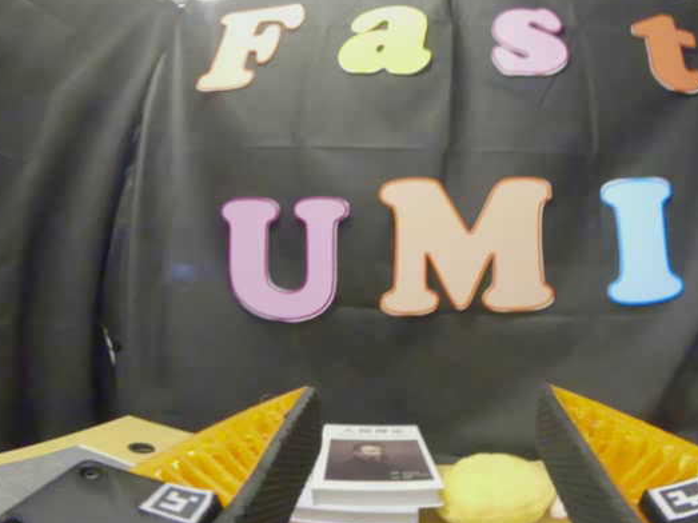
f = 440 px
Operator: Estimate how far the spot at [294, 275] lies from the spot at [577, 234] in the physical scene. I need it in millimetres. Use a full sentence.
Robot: The distance from the spot at [577, 234] to the spot at [294, 275] is 643 millimetres.
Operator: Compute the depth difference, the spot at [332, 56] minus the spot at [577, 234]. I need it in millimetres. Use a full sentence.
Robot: Compared with the spot at [577, 234], the spot at [332, 56] is farther from the lens by 182 millimetres.
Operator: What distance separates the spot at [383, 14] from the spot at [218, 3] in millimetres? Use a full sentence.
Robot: Taking depth into account, the spot at [383, 14] and the spot at [218, 3] are 590 millimetres apart.
